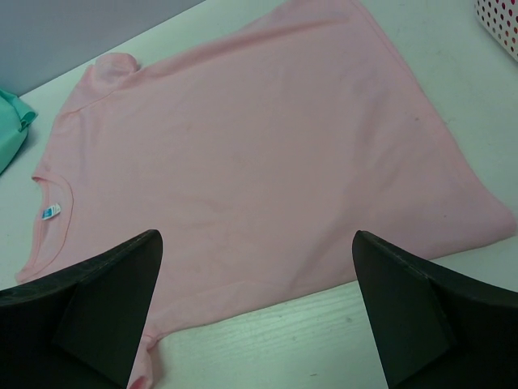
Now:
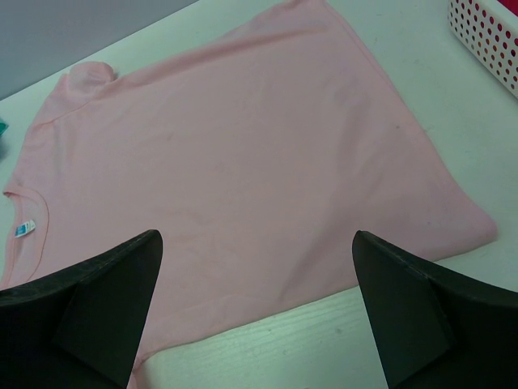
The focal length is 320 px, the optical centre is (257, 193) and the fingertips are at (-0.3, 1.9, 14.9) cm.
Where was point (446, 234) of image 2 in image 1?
[462, 228]
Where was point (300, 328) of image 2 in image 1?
[311, 316]
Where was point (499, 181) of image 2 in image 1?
out of view
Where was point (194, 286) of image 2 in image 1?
[208, 271]
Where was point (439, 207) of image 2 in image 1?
[455, 200]
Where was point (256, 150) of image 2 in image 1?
[272, 141]
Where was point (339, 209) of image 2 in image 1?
[352, 201]
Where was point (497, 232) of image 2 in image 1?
[515, 226]
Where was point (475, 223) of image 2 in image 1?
[493, 216]
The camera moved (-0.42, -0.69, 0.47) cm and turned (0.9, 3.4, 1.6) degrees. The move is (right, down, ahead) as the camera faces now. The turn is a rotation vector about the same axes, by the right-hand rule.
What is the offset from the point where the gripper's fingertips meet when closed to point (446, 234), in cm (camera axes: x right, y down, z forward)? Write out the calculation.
Same point in image 1: (462, 228)
Lens distortion: small
With the camera's turn undone = (462, 228) rotated by (-0.9, -3.4, -1.6) degrees = (437, 226)
Parallax in x = 437 − 446 = -9 px, too small to triangulate
Depth ≈ 28.7 cm
Right of the camera ≈ 17.2 cm
Down from the camera ≈ 3.7 cm
From the fingertips = (right, down, depth) − fingertips = (17.2, 3.7, 28.7) − (-0.3, 1.9, 14.9) = (17.5, 1.8, 13.8) cm
Would closing now pinch that exact spot? no
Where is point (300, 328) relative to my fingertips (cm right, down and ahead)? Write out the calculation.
Same point in image 1: (311, 316)
Lens distortion: small
With the camera's turn undone = (311, 316) rotated by (-0.9, -3.4, -1.6) degrees = (295, 319)
Parallax in y = 319 − 328 = -9 px, too small to triangulate
Depth ≈ 29.3 cm
Right of the camera ≈ 4.0 cm
Down from the camera ≈ 12.5 cm
From the fingertips = (right, down, depth) − fingertips = (4.0, 12.5, 29.3) − (-0.3, 1.9, 14.9) = (4.3, 10.6, 14.4) cm
Would closing now pinch that exact spot? no
